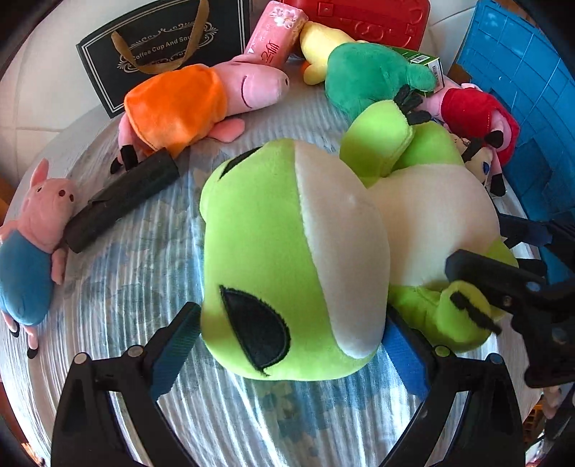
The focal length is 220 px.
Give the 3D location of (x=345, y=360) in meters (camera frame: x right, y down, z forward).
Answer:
(0.025, 0.049, 0.081)

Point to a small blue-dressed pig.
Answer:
(32,251)

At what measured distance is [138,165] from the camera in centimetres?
16.5

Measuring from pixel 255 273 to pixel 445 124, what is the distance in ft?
1.156

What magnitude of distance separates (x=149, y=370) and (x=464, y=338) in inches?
5.01

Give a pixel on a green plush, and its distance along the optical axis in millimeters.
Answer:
[370, 79], 179 millimeters

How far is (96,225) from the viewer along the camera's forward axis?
0.505ft

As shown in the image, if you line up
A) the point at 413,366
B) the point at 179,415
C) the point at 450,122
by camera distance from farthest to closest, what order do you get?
the point at 450,122 > the point at 179,415 > the point at 413,366

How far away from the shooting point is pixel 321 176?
8.1 centimetres

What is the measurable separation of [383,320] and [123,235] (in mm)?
223

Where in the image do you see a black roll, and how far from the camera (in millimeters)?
[122,198], 160 millimeters

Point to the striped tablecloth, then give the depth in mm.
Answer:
(143, 272), 161 mm

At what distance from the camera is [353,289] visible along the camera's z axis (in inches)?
3.10

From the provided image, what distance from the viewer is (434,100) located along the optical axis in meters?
0.217

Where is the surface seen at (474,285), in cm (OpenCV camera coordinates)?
(8.3, 1.9, 7.1)

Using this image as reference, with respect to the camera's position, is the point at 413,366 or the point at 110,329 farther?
the point at 110,329

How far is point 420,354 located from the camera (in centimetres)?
6.5

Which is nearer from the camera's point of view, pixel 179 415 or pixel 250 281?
pixel 250 281

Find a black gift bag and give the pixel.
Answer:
(161, 47)

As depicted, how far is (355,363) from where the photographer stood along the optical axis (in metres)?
0.084

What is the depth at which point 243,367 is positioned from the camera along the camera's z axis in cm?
8.5

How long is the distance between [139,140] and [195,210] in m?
0.095

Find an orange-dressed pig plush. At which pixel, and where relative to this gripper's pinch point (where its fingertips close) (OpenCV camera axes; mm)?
[187,104], offset (-91, -162, 29)
